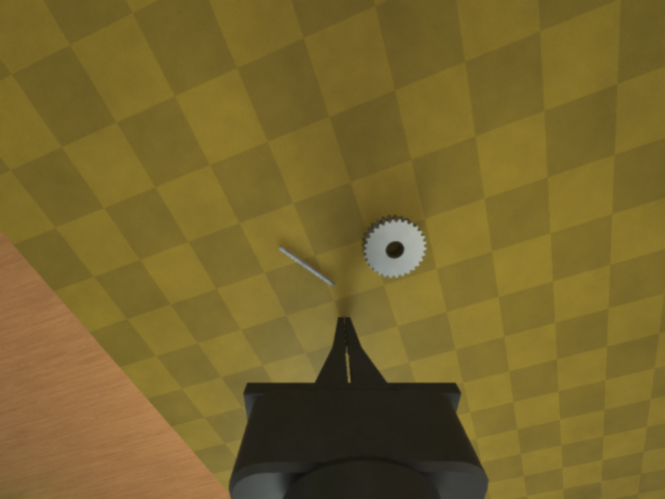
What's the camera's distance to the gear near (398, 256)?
137mm
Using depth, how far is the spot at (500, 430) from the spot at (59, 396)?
1969mm
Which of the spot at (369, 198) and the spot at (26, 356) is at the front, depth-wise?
the spot at (369, 198)
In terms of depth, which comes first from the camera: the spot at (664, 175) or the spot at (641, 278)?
the spot at (664, 175)
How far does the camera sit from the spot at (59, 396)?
1288mm
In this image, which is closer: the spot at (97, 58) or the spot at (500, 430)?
the spot at (97, 58)
